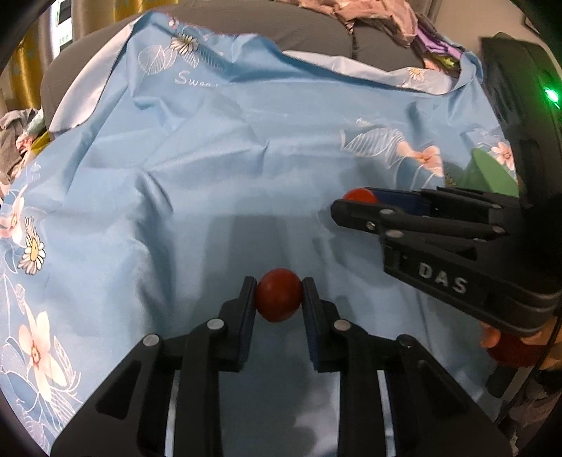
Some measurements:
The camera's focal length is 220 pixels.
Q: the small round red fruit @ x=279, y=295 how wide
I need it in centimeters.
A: 2.9 cm
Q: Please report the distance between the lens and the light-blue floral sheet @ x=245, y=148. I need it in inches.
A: 6.9 in
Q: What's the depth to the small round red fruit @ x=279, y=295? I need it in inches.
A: 4.1 in
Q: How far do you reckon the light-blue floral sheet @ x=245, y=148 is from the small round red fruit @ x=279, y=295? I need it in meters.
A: 0.130 m
